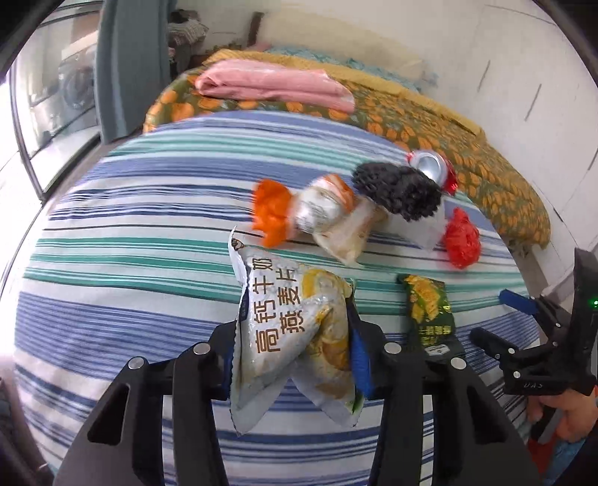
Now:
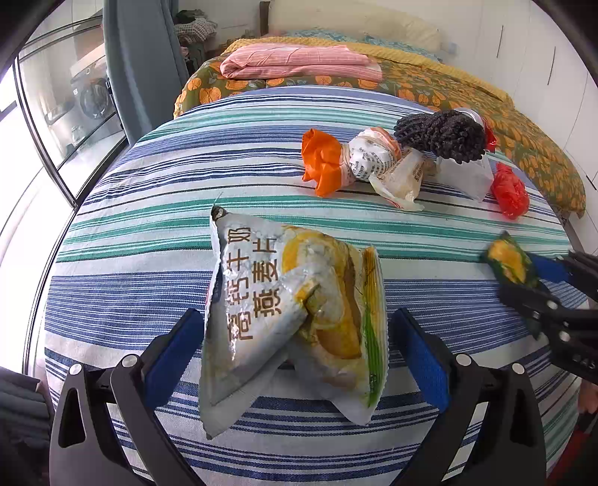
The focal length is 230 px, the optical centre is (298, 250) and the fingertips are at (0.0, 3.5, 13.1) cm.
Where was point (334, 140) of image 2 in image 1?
[286, 190]
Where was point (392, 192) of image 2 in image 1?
[334, 250]
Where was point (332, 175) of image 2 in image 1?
[278, 227]
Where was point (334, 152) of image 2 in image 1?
[283, 205]
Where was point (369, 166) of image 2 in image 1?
[315, 222]
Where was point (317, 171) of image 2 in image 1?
[265, 223]
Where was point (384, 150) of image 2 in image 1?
[333, 204]
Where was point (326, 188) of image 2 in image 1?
[272, 239]
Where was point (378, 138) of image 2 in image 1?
[330, 190]
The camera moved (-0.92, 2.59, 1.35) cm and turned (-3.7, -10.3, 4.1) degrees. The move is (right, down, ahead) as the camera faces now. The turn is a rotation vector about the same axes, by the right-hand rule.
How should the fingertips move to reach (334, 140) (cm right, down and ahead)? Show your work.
Match in image 1: (286, 190)
Lens distortion: too large to triangulate
Estimated depth ≈ 16.0 cm
Right of the camera ≈ 2.8 cm
Down from the camera ≈ -8.5 cm
From the fingertips = (right, down, depth) - fingertips = (2.8, -8.5, 16.0) - (0.0, 3.5, 13.1) = (2.8, -12.0, 2.9) cm
Between the fingers? no
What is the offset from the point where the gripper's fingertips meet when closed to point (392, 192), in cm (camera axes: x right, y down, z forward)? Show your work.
Match in image 1: (334, 250)
Lens distortion: too large to triangulate
Estimated depth ≈ 14.3 cm
Right of the camera ≈ 6.4 cm
Down from the camera ≈ -3.9 cm
From the fingertips = (right, down, depth) - fingertips = (6.4, -3.9, 14.3) - (0.0, 3.5, 13.1) = (6.4, -7.4, 1.2) cm
Between the fingers? no
